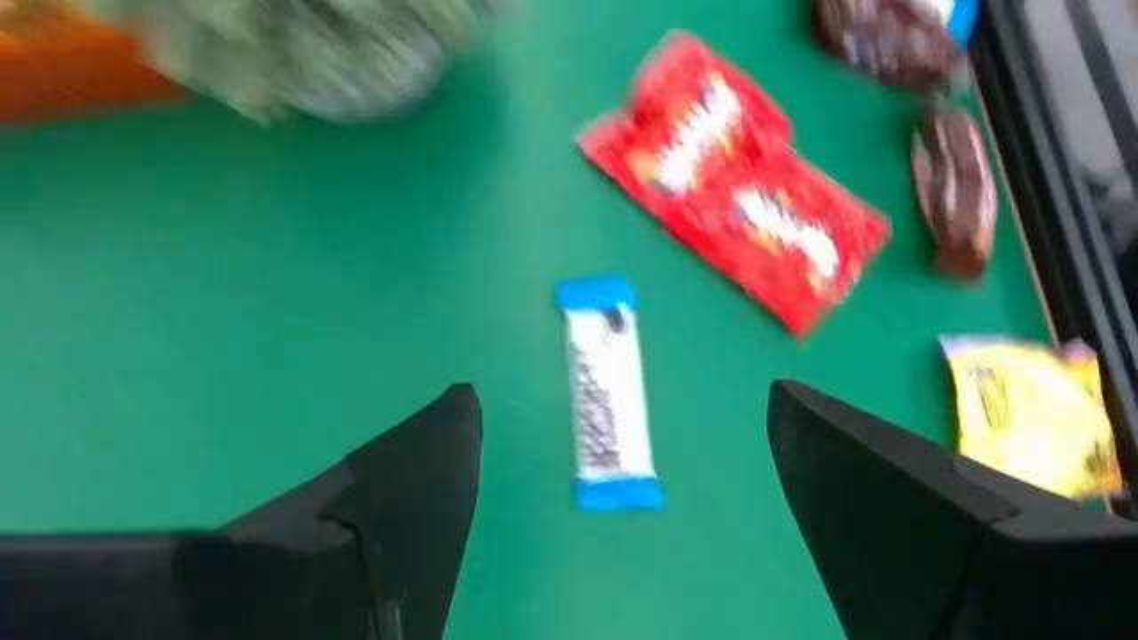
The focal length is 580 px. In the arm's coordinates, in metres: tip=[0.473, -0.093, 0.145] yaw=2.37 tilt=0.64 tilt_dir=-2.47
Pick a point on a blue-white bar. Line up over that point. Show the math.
Blue-white bar: at (601, 395)
Going straight down, the gripper lands at: (561, 448)
Error right in the image: about 0.017 m
Error up in the image: about 0.022 m
Image right, in the arm's axes = (cos(yaw), sin(yaw)) = (cos(2.37), sin(2.37)) = (-0.717, 0.697)
Image up, in the arm's axes = (-sin(yaw), cos(yaw)) = (-0.697, -0.717)
Move = error right * image right + error up * image up = 0.017 * (-0.717, 0.697) + 0.022 * (-0.697, -0.717) = (-0.028, -0.004) m
New position = tip + move = (0.473, -0.093) + (-0.028, -0.004) = (0.445, -0.097) m
Distance to move = sqrt((-0.028)^2 + (-0.004)^2) = 0.028 m
Lined up to begin with (within 0.02 m)? 0.028 >= 0.02, so no
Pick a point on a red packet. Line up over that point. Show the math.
Red packet: at (733, 178)
Going straight down, the gripper lands at: (561, 448)
Error right in the image: about 0.079 m
Error up in the image: about 0.123 m
Image right, in the arm's axes = (cos(yaw), sin(yaw)) = (cos(2.37), sin(2.37)) = (-0.717, 0.697)
Image up, in the arm's axes = (-sin(yaw), cos(yaw)) = (-0.697, -0.717)
Move = error right * image right + error up * image up = 0.079 * (-0.717, 0.697) + 0.123 * (-0.697, -0.717) = (-0.142, -0.033) m
New position = tip + move = (0.473, -0.093) + (-0.142, -0.033) = (0.331, -0.126) m
Distance to move = sqrt((-0.142)^2 + (-0.033)^2) = 0.146 m
Lined up to begin with (within 0.02 m)? 0.146 >= 0.02, so no
